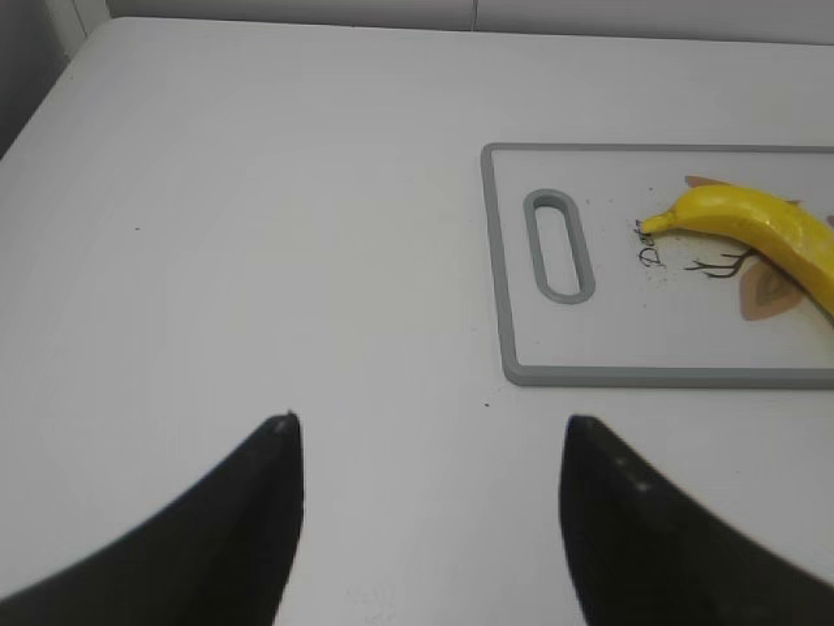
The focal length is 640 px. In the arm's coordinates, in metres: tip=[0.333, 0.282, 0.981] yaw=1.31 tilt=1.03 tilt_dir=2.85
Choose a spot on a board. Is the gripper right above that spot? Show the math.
Board: pixel (502, 261)
Going straight down, the gripper lands: below the image
Error right in the image ~ 0.066 m
Error up in the image ~ 0.246 m
Image right, in the arm's axes = (cos(yaw), sin(yaw)) = (cos(1.31), sin(1.31)) = (0.258, 0.966)
Image up, in the arm's axes = (-sin(yaw), cos(yaw)) = (-0.966, 0.258)
Move = error right * image right + error up * image up = 0.066 * (0.258, 0.966) + 0.246 * (-0.966, 0.258) = (-0.221, 0.127) m
Goal = tip + move = (0.333, 0.282) + (-0.221, 0.127) = (0.112, 0.409) m
Length of the move = sqrt((-0.221)**2 + 0.127**2) = 0.255 m
Lined up (within 0.02 m)? 0.255 >= 0.02, so no
